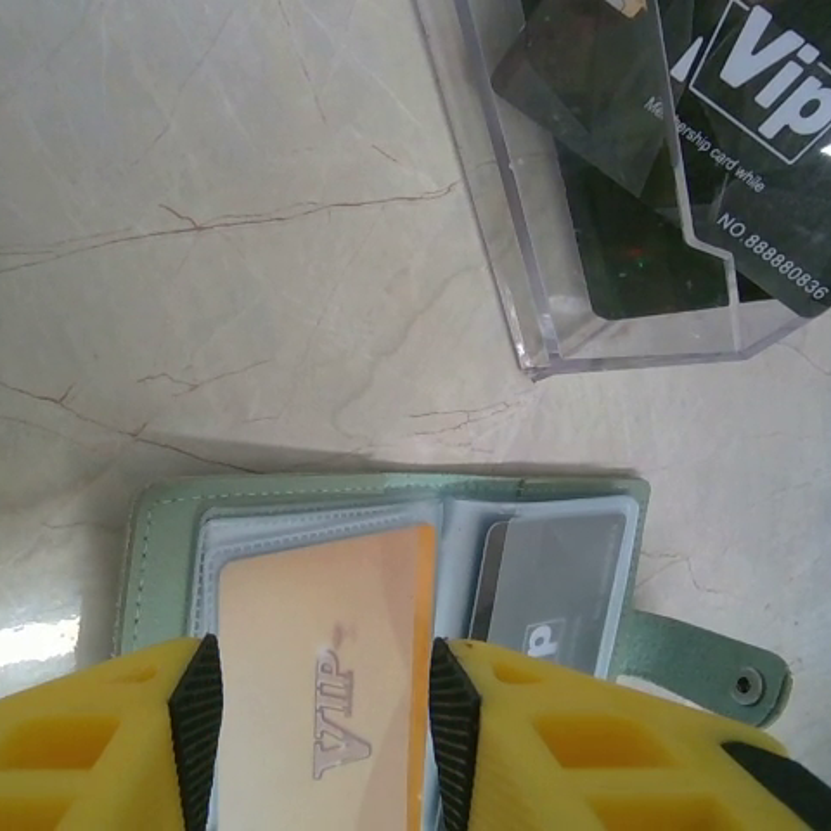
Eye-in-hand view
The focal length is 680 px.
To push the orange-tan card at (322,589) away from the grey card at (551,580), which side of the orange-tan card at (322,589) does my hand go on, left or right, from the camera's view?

right

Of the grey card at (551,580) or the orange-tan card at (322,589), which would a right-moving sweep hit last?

the grey card

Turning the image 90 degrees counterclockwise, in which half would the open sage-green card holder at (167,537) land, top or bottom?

bottom

